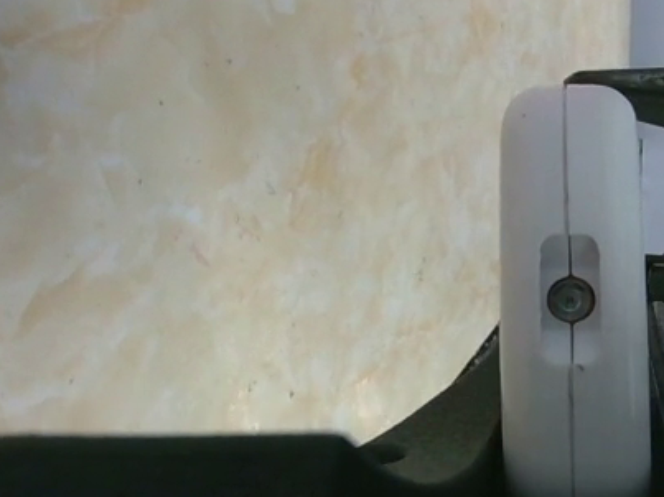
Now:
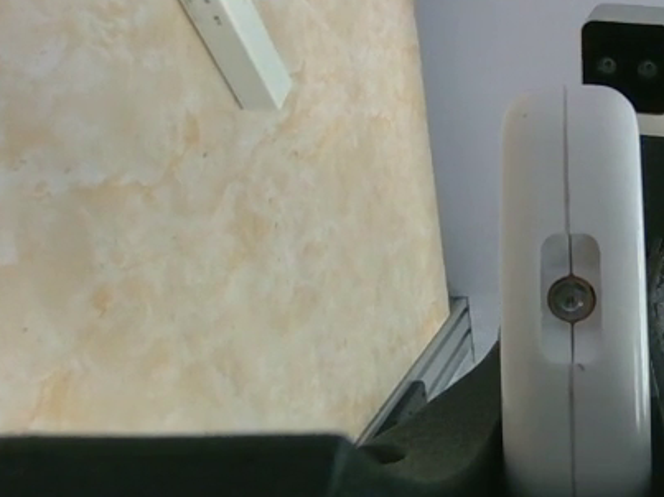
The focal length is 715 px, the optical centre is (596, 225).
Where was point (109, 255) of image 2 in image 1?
[366, 23]
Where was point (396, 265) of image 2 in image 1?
hidden
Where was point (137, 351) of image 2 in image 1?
[383, 132]
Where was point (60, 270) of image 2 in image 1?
[326, 29]
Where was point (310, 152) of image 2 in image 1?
out of view
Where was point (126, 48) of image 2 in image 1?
out of view
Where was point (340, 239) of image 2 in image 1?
[550, 53]
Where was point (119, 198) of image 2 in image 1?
out of view
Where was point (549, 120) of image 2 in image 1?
moved
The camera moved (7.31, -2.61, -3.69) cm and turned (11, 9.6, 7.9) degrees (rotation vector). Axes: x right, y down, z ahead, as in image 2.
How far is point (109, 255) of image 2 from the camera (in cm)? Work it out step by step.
Match in image 1: (366, 23)
Lens distortion: too large to triangulate
Depth ≈ 33.6 cm
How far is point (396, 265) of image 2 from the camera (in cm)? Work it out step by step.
Match in image 1: hidden, so can't triangulate
Depth ≈ 70.5 cm
